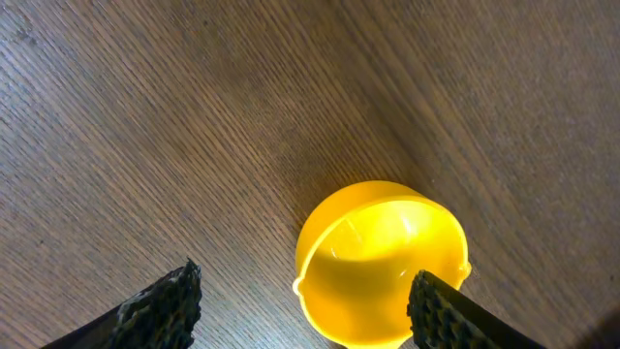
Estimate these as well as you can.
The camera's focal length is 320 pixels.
Which is further into the scene, the spot at pixel (x=385, y=301) or the spot at pixel (x=577, y=127)?
Answer: The spot at pixel (x=577, y=127) sits farther back.
What's the straight distance from the spot at pixel (x=228, y=320) over to the spot at pixel (x=85, y=250)? Give it in centimeters.
Answer: Somewhere around 6.5 centimeters.
Find the depth of the spot at pixel (x=426, y=277). Give it in centimeters.
Answer: I'd estimate 9.9 centimeters.
I want to know how far the spot at pixel (x=26, y=175) is from the camera. Give it in centimeters.
Answer: The camera is 11.6 centimeters from the spot at pixel (x=26, y=175).
Check which of the spot at pixel (x=387, y=199) and the spot at pixel (x=228, y=320) is farther from the camera.
Answer: Probably the spot at pixel (x=228, y=320).
Using depth, how far is the spot at pixel (x=385, y=301) from the spot at pixel (x=26, y=175)? Give it in centimeters.
Answer: roughly 14.8 centimeters
